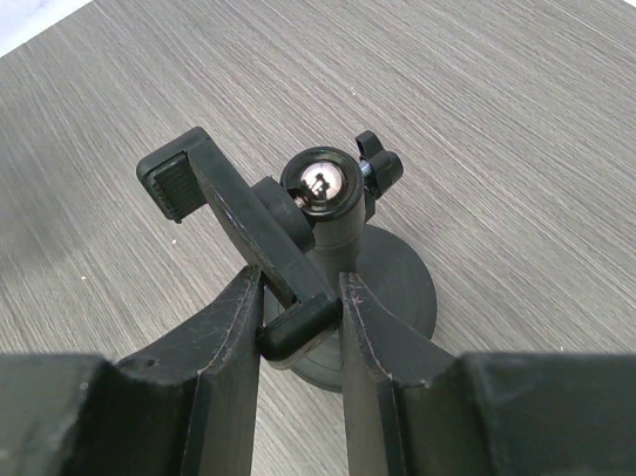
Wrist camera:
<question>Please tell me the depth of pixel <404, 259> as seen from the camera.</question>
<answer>12 in</answer>
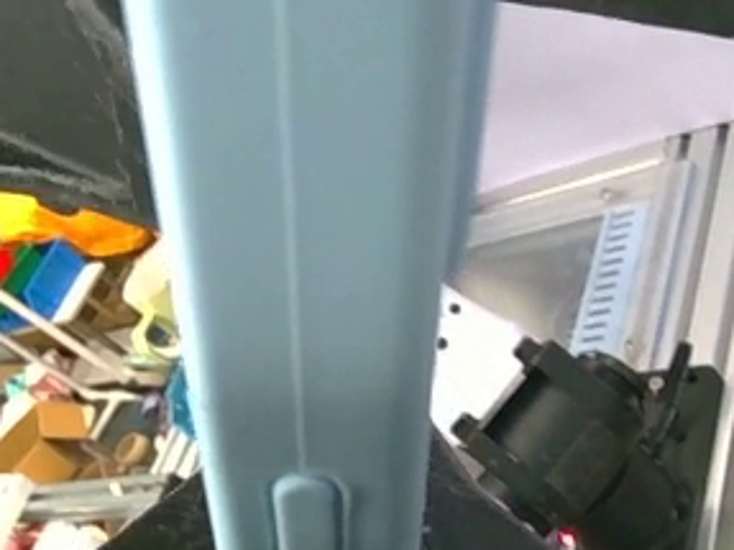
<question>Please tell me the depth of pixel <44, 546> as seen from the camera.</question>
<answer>38 in</answer>
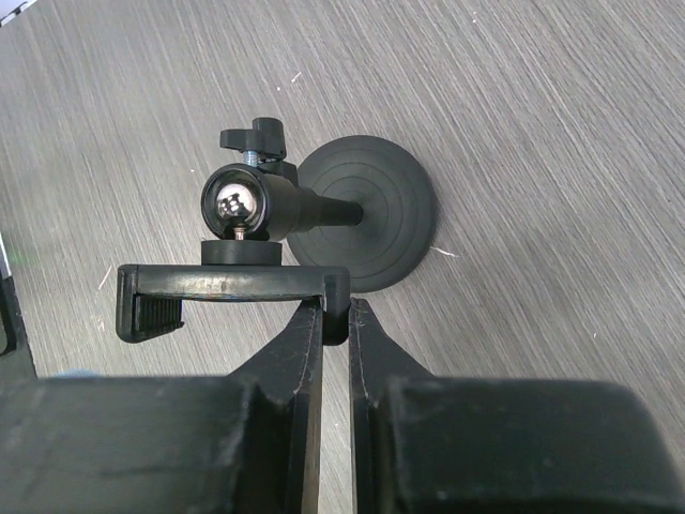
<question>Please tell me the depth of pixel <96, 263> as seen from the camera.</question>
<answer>15 in</answer>
